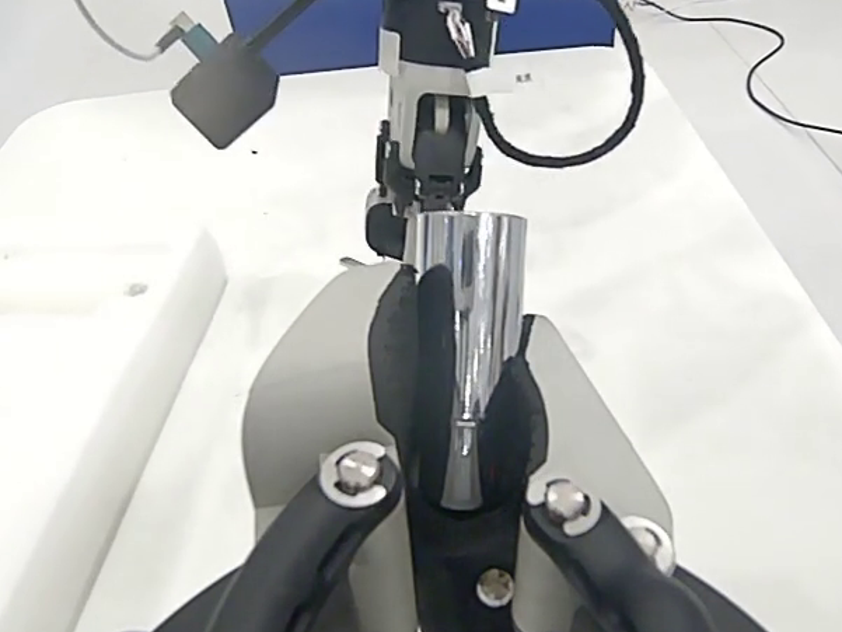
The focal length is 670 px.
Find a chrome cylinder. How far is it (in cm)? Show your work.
Position in the image: (478, 310)
Edges: (458, 509), (468, 212)
Span in the image = sqrt((468 - 458)**2 + (509 - 212)**2) = 297 px
Actual span ~ 5.0 cm
Distance = focal length * actual span / span in the image = 670 * 5.0 / 297 = 11.3 cm
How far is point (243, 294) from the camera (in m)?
0.43
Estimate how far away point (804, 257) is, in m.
1.34
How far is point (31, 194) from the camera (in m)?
0.53
